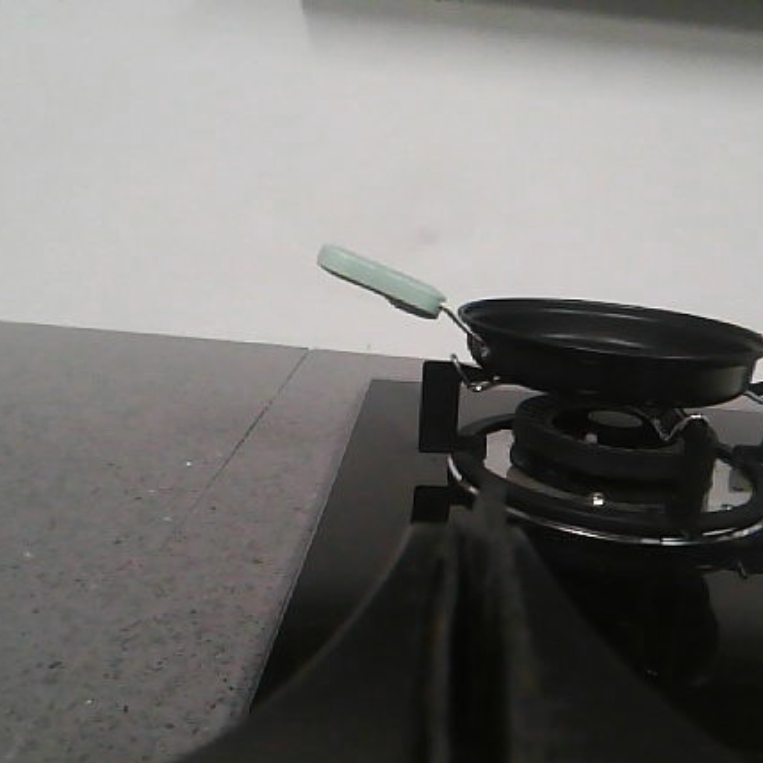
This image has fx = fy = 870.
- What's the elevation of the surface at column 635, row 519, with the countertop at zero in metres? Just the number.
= 0.016
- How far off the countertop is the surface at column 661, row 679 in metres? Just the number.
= 0.000
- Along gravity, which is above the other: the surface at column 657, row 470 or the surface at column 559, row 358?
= surface at column 559, row 358
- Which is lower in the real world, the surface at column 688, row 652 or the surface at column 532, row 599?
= surface at column 688, row 652
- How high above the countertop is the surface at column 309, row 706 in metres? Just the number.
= 0.127
